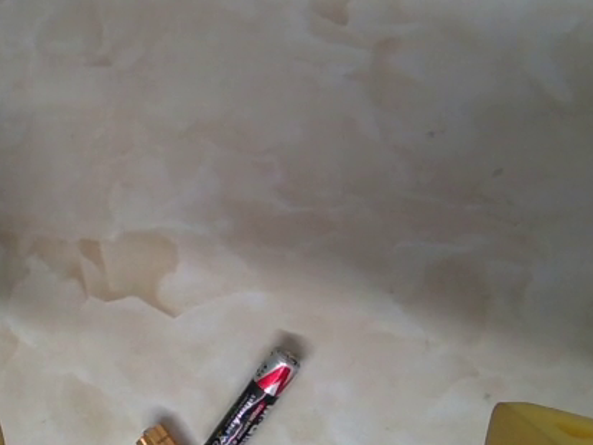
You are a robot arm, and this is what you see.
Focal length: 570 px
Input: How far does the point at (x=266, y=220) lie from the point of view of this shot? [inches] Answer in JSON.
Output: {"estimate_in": 7.2}
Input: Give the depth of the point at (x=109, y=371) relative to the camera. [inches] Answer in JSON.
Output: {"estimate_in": 7.4}
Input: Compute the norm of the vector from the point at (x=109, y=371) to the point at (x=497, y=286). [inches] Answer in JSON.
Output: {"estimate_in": 5.0}
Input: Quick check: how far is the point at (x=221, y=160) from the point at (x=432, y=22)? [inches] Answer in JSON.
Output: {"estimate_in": 3.1}
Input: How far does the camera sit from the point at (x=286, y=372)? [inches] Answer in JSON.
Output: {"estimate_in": 6.6}
